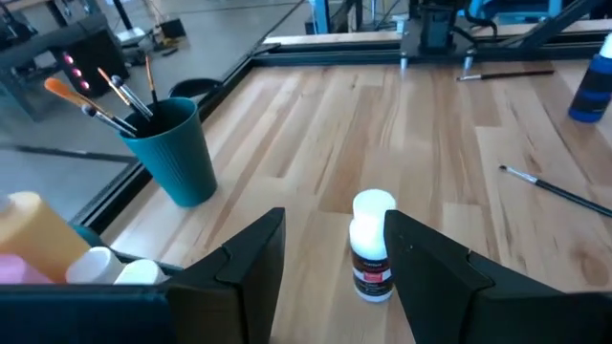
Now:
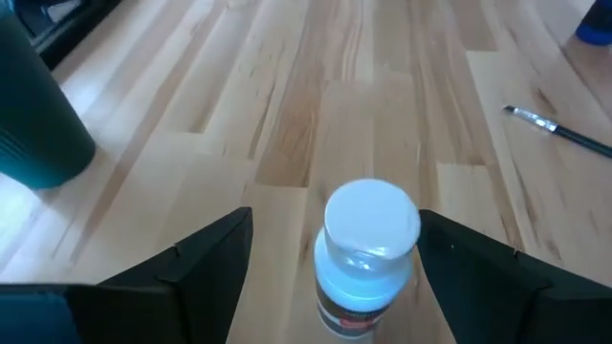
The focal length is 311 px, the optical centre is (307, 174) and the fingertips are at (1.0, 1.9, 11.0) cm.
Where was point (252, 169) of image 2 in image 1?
[316, 201]
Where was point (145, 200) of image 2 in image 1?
[247, 218]
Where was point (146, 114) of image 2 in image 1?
[246, 166]
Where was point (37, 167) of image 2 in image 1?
[189, 193]
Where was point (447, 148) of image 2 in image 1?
[452, 193]
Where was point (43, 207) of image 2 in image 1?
[187, 218]
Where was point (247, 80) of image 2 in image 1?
[314, 145]
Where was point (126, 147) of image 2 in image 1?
[234, 187]
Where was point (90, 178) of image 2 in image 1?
[213, 203]
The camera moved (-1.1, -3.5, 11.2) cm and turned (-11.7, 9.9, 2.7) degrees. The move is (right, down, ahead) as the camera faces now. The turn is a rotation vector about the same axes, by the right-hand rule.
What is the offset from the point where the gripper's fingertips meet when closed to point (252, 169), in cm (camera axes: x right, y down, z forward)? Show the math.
Match in image 1: (316, 201)
Lens distortion: small
Corrected for the turn = (316, 201) rotated by (11.7, -9.9, -2.7) degrees = (261, 138)
Disparity in y = 138 - 169 = -31 px
Pixels from centre = 138 - 174 = -36 px
Depth = (focal length * move down - pixels from centre * move ahead) / disparity = (311 * (-3.5) - (-36) * 11.2) / (-31) = (-1088.5 - (-403.2)) / (-31) = -685.3 / (-31) = 22.1 cm
Right of the camera = (x - centre x) * depth / focal length = (252 - 307) * 22.1 / 311 = -3.9 cm
Down from the camera = (y - centre y) * depth / focal length = (169 - 174) * 22.1 / 311 = -0.4 cm
From the fingertips = (right, down, depth) - fingertips = (-3.9, -0.4, 22.1) - (1.0, 1.9, 11.0) = (-4.9, -2.3, 11.1) cm
Is that point where the fingertips would close? no
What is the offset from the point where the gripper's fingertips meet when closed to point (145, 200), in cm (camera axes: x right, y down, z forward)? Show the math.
Match in image 1: (247, 218)
Lens distortion: small
Corrected for the turn = (247, 218) rotated by (11.7, -9.9, -2.7) degrees = (190, 159)
Disparity in x = 190 - 145 = 45 px
Pixels from centre = 190 - 307 = -117 px
Depth = (focal length * move right - pixels from centre * move ahead) / disparity = (311 * (-1.1) - (-117) * 11.2) / 45 = (-342.1 - (-1310.4)) / 45 = 968.3 / 45 = 21.5 cm
Right of the camera = (x - centre x) * depth / focal length = (145 - 307) * 21.5 / 311 = -11.2 cm
Down from the camera = (y - centre y) * depth / focal length = (200 - 174) * 21.5 / 311 = 1.8 cm
From the fingertips = (right, down, depth) - fingertips = (-11.2, 1.8, 21.5) - (1.0, 1.9, 11.0) = (-12.2, -0.1, 10.5) cm
Is that point where the fingertips would close? no
